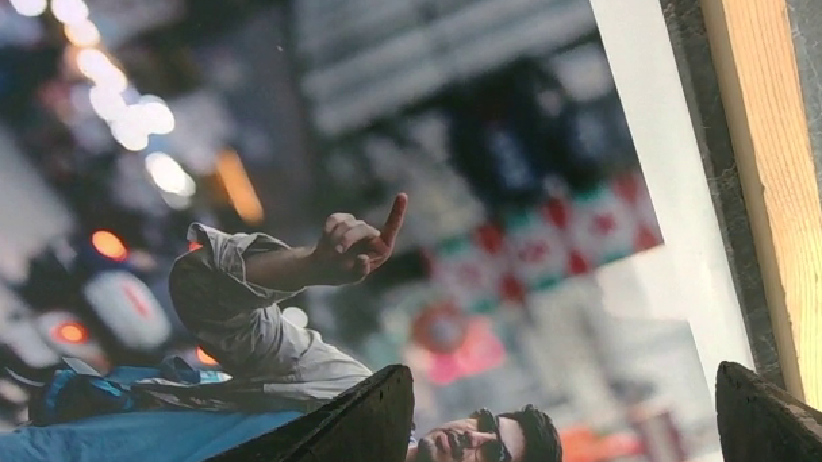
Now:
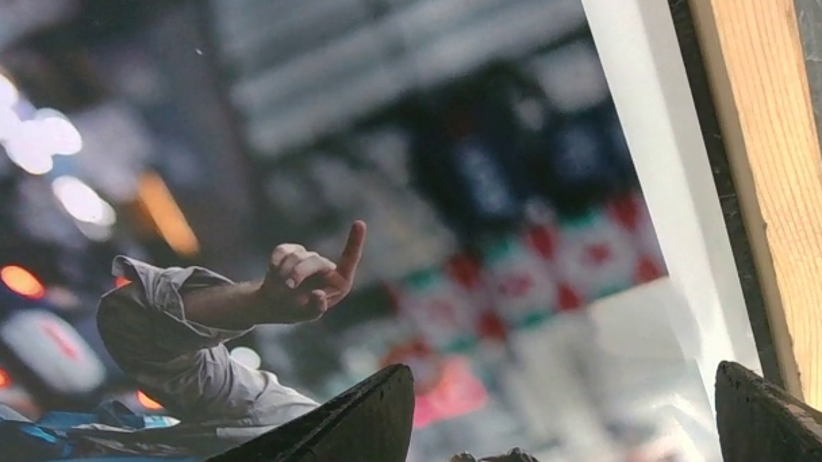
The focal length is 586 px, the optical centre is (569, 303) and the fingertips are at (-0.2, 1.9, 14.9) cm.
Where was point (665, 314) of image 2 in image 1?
[662, 279]
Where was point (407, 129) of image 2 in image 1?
[447, 114]
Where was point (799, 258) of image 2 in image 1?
[791, 218]
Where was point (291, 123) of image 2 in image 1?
[350, 108]
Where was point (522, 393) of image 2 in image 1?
[536, 352]
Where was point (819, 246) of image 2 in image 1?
[808, 208]
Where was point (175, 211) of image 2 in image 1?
[246, 183]
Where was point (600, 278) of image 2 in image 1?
[606, 246]
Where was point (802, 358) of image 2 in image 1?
[793, 309]
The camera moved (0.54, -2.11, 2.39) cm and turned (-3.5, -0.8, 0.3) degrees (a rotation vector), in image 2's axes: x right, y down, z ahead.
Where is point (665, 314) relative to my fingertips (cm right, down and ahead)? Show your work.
Same point in image 1: (662, 279)
Lens distortion: small
With the camera's turn undone = (662, 279) rotated by (3.5, 0.8, -0.3) degrees = (671, 242)
Parallax in y = 242 - 314 = -72 px
Pixels from centre = 242 - 303 = -61 px
Depth = (focal length * move down - pixels from centre * move ahead) / parallax = (586 * (-2.11) - (-61) * 2.39) / (-72) = (-1236.46 - (-145.79)) / (-72) = -1090.67 / (-72) = 15.1 cm
Right of the camera = (x - centre x) * depth / focal length = (665 - 569) * 15.1 / 586 = 2.5 cm
Down from the camera = (y - centre y) * depth / focal length = (314 - 303) * 15.1 / 586 = 0.3 cm
Offset = (right, down, depth) - fingertips = (2.5, 0.3, 15.1) - (-0.2, 1.9, 14.9) = (2.7, -1.6, 0.2) cm
Would closing now pinch that exact spot? maybe
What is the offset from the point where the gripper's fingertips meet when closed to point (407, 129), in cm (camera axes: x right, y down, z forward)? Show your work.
Same point in image 1: (447, 114)
Lens distortion: small
With the camera's turn undone = (447, 114) rotated by (3.5, 0.8, -0.3) degrees = (452, 75)
Parallax in y = 75 - 129 = -54 px
Pixels from centre = 75 - 303 = -228 px
Depth = (focal length * move down - pixels from centre * move ahead) / parallax = (586 * (-2.11) - (-228) * 2.39) / (-54) = (-1236.46 - (-544.92)) / (-54) = -691.54 / (-54) = 12.8 cm
Right of the camera = (x - centre x) * depth / focal length = (407 - 569) * 12.8 / 586 = -3.5 cm
Down from the camera = (y - centre y) * depth / focal length = (129 - 303) * 12.8 / 586 = -3.8 cm
Offset = (right, down, depth) - fingertips = (-3.5, -3.8, 12.8) - (-0.2, 1.9, 14.9) = (-3.3, -5.7, -2.1) cm
Would closing now pinch that exact spot? no
